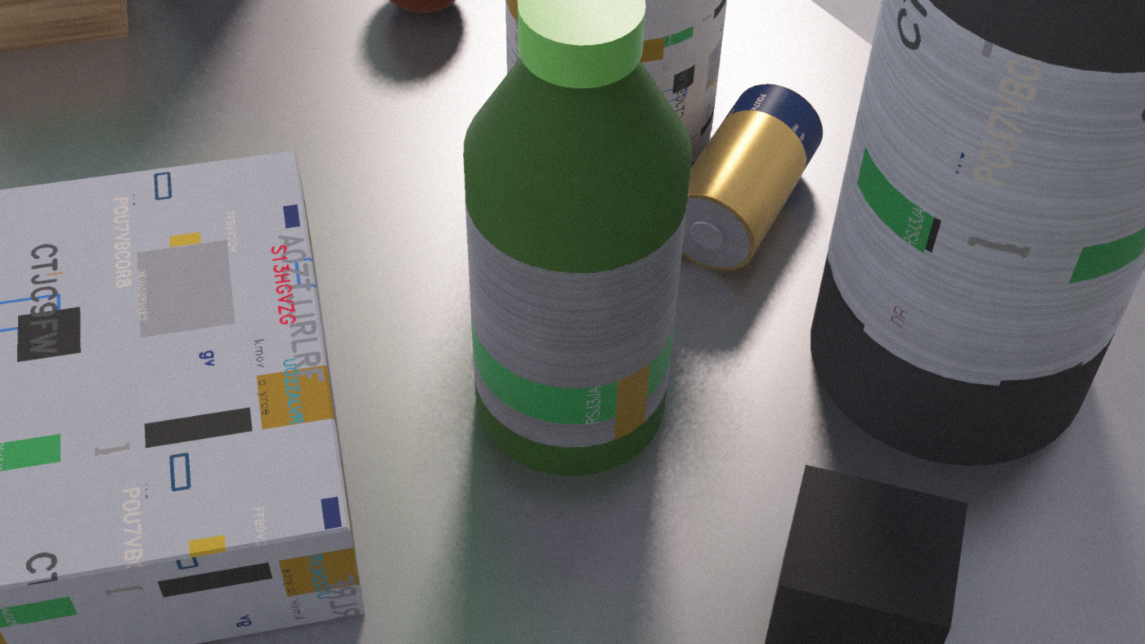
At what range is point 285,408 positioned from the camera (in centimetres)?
41.3

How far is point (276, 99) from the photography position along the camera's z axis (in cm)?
55.9

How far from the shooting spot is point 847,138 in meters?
0.551

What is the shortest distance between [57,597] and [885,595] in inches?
8.21

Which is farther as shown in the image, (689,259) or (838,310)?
(689,259)

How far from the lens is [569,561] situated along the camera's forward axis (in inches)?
17.15

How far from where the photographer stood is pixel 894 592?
1.250 ft

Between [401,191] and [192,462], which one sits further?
[401,191]

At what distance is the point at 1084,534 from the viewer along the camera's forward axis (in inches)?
17.50

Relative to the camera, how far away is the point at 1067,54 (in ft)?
1.112

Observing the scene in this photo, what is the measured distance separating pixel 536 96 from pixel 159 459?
14.1 cm

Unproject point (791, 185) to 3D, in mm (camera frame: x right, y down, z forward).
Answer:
(73, -46, 509)

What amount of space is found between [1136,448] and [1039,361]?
6.7 centimetres

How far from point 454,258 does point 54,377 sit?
14.2 cm

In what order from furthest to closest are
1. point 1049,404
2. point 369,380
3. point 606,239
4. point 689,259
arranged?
point 689,259, point 369,380, point 1049,404, point 606,239

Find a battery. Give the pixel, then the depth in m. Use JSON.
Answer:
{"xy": [747, 175], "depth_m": 0.492}

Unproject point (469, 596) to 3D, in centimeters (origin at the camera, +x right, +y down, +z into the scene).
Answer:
(-2.9, 7.7, 42.8)

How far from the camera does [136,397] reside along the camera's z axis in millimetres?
415
